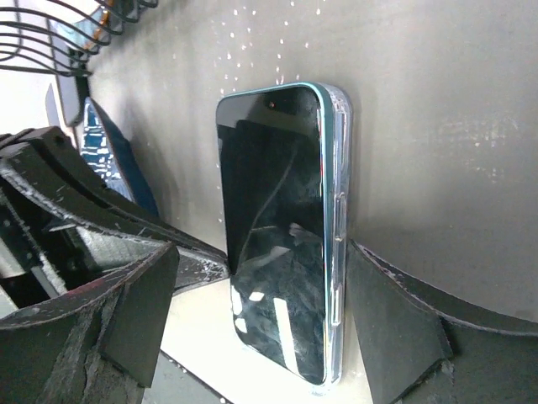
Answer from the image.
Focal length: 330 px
Operator: Forward gap along the tool axis between gripper tips and the blue shell-shaped dish seen at (128, 183)? Answer in a sentence.
Robot: Depth-wise, along the approach, the blue shell-shaped dish seen at (128, 183) lies in front of the fingers by 0.095 meters.
Operator: What's the approach-axis offset to the phone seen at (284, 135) from the fingertips? Answer in a sentence.
Robot: The phone lies ahead of the gripper tips, along the gripper axis, by 0.033 meters.
Operator: hmm, the blue shell-shaped dish seen at (128, 183)... left of my hand or right? Answer in a sentence.
Robot: To center on the blue shell-shaped dish seen at (128, 183), the arm must translate left.
Operator: lateral delta fingertips to the phone
Answer in a sentence.
Robot: To line the gripper up with the phone, it needs to move 0.011 meters right.
